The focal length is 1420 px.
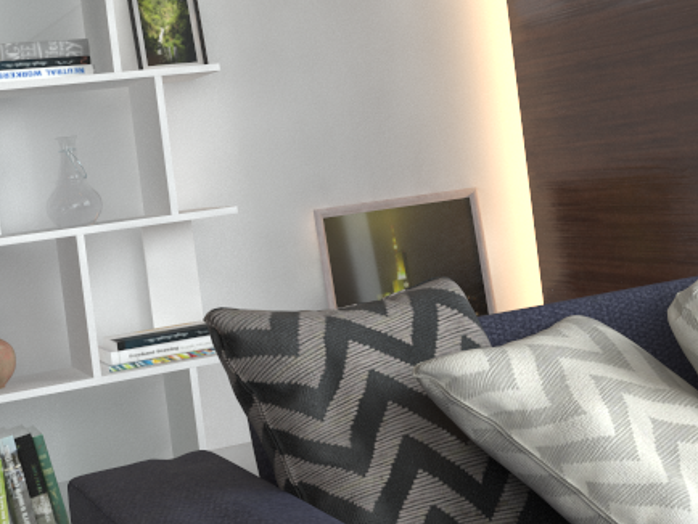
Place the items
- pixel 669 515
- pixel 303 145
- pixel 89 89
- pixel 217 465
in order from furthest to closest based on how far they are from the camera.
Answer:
pixel 303 145
pixel 89 89
pixel 217 465
pixel 669 515

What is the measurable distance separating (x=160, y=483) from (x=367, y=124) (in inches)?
99.2

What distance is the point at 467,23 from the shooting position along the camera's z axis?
4.13m

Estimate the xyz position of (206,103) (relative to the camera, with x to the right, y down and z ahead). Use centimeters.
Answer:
(-38, -43, 387)

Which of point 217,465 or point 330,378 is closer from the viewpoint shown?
point 330,378

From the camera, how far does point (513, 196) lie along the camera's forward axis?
4197 millimetres

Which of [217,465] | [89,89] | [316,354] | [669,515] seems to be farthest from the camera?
[89,89]

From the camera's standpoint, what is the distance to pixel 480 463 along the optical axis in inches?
62.8

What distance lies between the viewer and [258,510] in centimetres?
140

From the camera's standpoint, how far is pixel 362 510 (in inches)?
58.0

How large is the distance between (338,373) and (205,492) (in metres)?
0.18

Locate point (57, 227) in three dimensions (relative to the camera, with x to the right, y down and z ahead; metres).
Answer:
(-0.73, -0.09, 3.71)

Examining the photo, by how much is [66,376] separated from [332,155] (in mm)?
953

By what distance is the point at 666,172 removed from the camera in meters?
3.39

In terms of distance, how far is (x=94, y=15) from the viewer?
3602mm

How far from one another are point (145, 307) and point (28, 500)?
583 millimetres

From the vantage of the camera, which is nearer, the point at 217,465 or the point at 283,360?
the point at 283,360

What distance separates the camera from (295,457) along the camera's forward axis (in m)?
1.50

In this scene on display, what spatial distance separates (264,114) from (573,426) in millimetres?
2552

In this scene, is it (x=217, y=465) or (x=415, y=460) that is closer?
(x=415, y=460)

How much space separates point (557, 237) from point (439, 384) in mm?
2505

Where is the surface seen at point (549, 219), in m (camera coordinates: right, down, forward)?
(0.57, -0.12, 3.99)

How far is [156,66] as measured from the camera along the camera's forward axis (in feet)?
12.4
